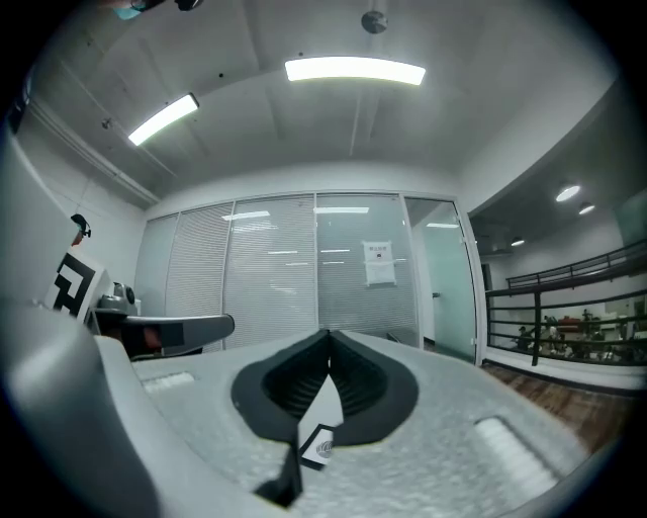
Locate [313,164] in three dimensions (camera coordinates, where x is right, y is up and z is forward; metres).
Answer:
(-0.172, 1.267, 1.956)

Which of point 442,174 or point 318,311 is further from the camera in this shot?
point 442,174

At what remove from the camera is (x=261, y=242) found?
170.9 centimetres

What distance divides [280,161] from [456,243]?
282.7cm

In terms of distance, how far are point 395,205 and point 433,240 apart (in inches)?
44.61

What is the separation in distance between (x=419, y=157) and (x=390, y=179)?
78.7 cm

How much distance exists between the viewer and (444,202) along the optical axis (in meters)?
1.867

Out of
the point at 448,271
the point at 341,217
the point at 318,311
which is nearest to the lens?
the point at 318,311

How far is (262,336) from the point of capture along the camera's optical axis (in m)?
1.468

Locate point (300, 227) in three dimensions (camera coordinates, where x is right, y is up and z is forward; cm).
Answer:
(-29.4, 32.5, 174.0)

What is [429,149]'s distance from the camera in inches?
78.86

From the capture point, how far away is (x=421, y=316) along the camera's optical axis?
1483mm

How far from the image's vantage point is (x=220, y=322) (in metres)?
0.134

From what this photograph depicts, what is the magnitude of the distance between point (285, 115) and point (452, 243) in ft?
10.180

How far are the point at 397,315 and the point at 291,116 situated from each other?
2975mm

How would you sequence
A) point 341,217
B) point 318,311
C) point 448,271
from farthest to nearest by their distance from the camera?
point 448,271 > point 341,217 > point 318,311

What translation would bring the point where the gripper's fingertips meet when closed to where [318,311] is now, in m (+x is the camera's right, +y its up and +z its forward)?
(-0.068, -0.522, 1.419)

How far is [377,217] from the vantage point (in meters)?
1.748

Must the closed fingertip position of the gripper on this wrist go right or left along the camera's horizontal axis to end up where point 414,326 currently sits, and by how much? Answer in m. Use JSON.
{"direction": "right", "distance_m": 0.983}

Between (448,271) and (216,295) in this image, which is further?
(448,271)

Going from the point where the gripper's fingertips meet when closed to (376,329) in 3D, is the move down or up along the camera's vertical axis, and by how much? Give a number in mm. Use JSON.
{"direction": "down", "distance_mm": 720}

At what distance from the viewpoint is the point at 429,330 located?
241.7 cm

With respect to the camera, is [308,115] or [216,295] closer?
[216,295]

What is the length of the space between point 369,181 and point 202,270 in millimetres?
2458

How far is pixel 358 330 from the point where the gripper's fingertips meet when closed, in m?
1.581

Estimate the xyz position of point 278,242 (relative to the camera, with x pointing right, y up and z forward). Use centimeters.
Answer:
(-54.5, 14.8, 170.5)

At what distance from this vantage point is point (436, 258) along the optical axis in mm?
2278
